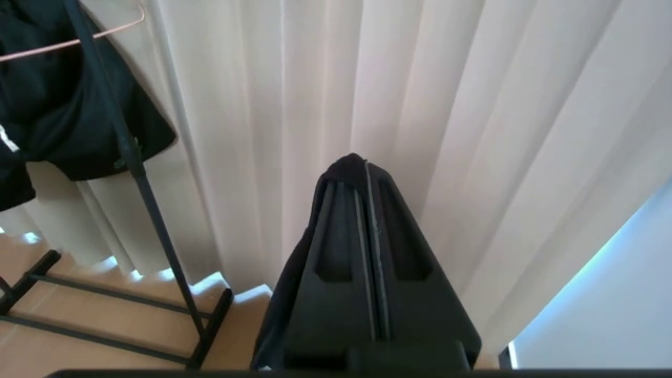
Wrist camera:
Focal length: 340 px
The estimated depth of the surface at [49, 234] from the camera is 1345 millimeters.
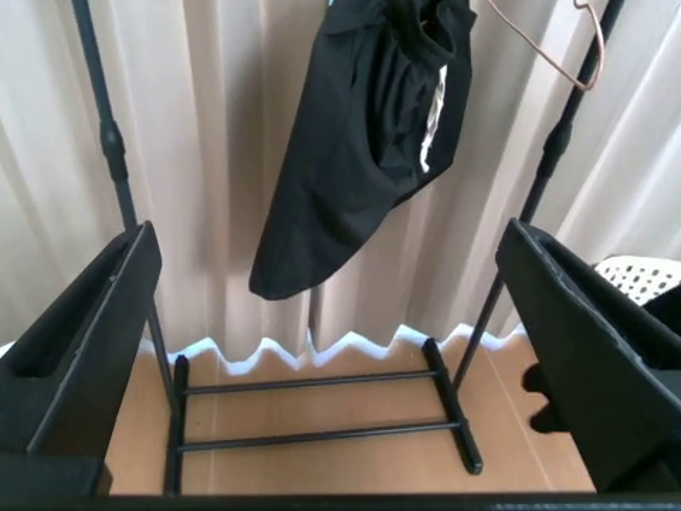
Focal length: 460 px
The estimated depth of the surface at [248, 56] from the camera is 843 millimeters.
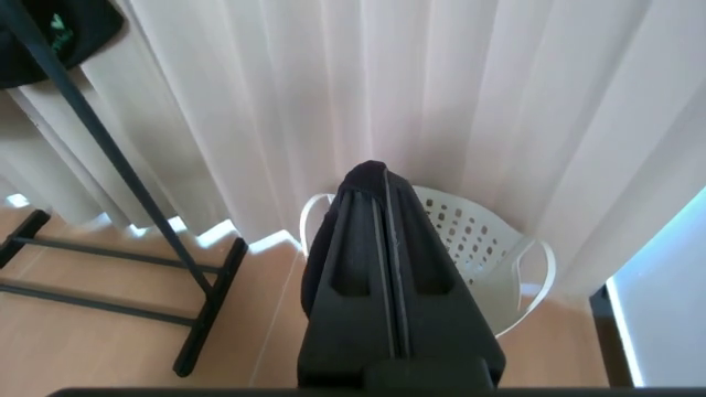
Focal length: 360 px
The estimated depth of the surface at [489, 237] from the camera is 795 millimeters.
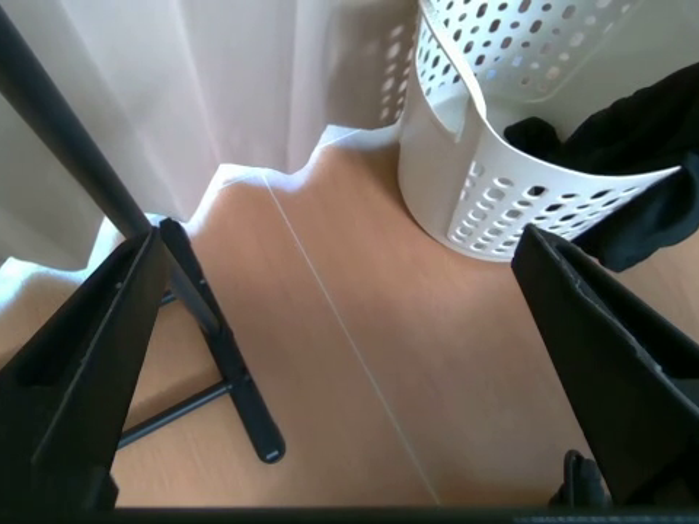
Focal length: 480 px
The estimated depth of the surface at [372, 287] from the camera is 775 millimeters.
